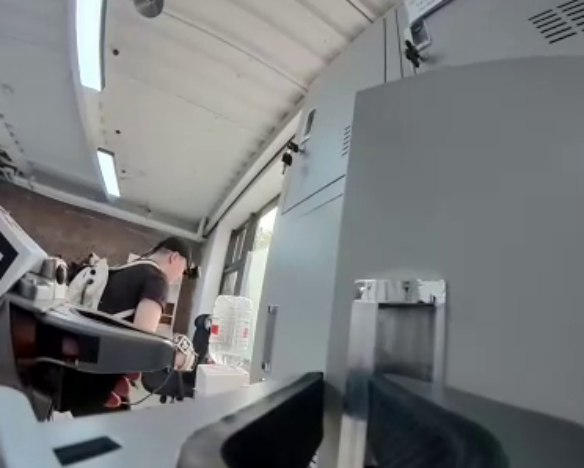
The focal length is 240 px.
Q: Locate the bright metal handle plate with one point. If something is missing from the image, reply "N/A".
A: (x=391, y=363)
